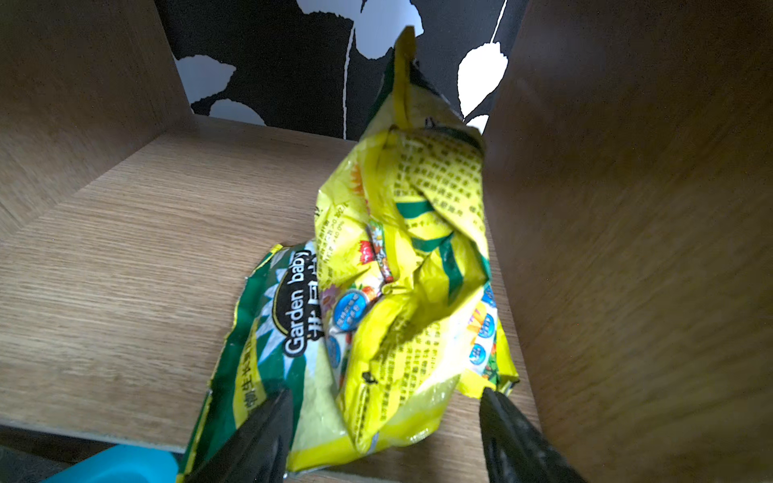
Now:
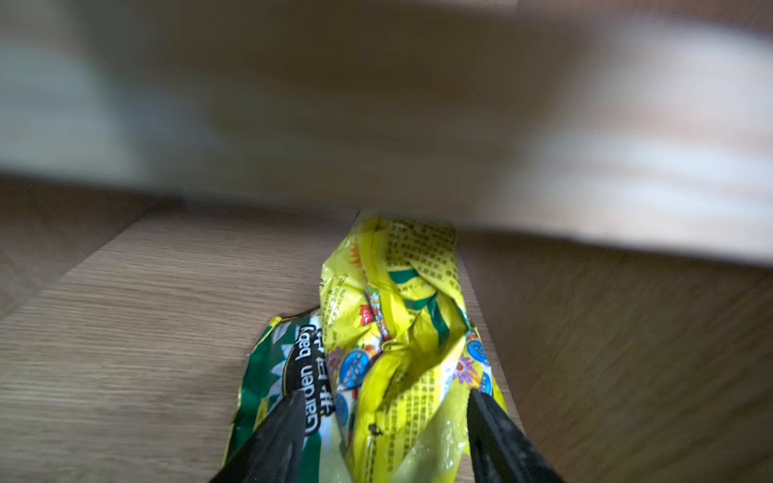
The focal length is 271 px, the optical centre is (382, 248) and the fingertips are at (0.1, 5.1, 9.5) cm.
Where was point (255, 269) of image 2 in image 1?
[262, 198]
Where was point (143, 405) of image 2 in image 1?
[149, 313]
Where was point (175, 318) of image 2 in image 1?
[181, 238]
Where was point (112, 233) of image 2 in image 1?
[124, 154]
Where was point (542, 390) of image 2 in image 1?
[553, 334]
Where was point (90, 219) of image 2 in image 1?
[100, 136]
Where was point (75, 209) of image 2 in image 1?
[81, 124]
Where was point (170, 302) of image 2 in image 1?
[176, 223]
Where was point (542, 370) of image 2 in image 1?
[556, 314]
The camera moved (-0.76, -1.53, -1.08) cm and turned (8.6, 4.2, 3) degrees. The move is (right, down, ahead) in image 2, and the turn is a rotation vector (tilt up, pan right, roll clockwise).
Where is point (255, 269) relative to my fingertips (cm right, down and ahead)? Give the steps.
Same point in image 1: (262, 198)
Lens distortion: small, but non-square pixels can throw off triangulation
Depth by eye ≈ 21.0 cm
Right of the camera = (x − centre x) × depth ÷ focal length = (255 − 382) × 21.0 ÷ 271 = -9.8 cm
Down from the camera = (y − centre y) × depth ÷ focal length = (269 − 248) × 21.0 ÷ 271 = 1.6 cm
Offset = (right, down, depth) − fingertips = (-9.8, 1.6, 21.0) − (0.1, 5.1, 9.5) = (-9.9, -3.5, 11.5) cm
Would closing now pinch that exact spot? no
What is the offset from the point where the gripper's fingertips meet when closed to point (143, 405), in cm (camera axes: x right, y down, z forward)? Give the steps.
Same point in image 1: (149, 313)
Lens distortion: small
Without the rotation = (149, 313) rotated by (-8.6, -4.2, -3) degrees = (103, 379)
Disparity in x = 103 − 143 = -40 px
Pixels from centre = 103 − 382 = -279 px
Depth = (focal length × move right − pixels from centre × move ahead) ÷ disparity = (271 × (-0.76) − (-279) × (-1.08)) ÷ (-40) = (-205.96 − 301.32) ÷ (-40) = -507.28 ÷ (-40) = 12.7 cm
Right of the camera ≈ -11.2 cm
Down from the camera ≈ 6.9 cm
Offset = (right, down, depth) − fingertips = (-11.2, 6.9, 12.7) − (0.1, 5.1, 9.5) = (-11.3, 1.8, 3.2) cm
Would closing now pinch that exact spot? no
